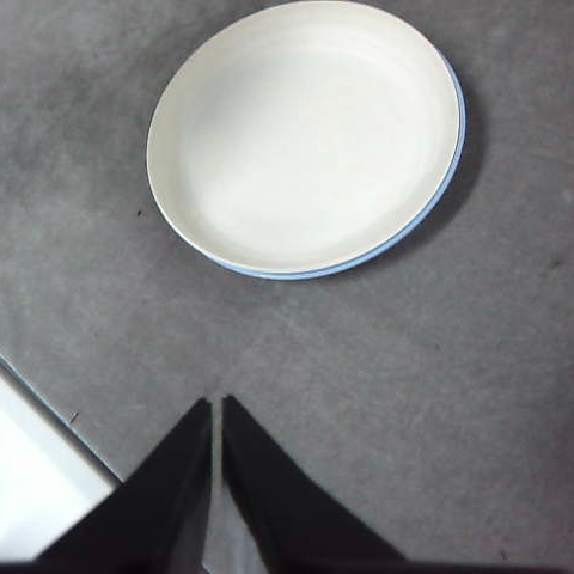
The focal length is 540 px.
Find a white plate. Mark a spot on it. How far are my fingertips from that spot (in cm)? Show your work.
Where the fingertips would meet: pixel (218, 414), depth ≈ 12.3 cm
White plate: pixel (306, 133), depth ≈ 38.2 cm
Ahead = object depth - fingertip depth = 38.2 - 12.3 = 25.9 cm
Right of the fingertips ≈ 6.5 cm
Down from the fingertips ≈ -13.7 cm
Straight-line distance = √(ahead² + right² + down²) = √(25.9² + 6.5² + (-13.7)²) = 30.0 cm
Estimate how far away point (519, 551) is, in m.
0.261
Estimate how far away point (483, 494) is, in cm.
27.4
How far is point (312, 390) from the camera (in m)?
0.323
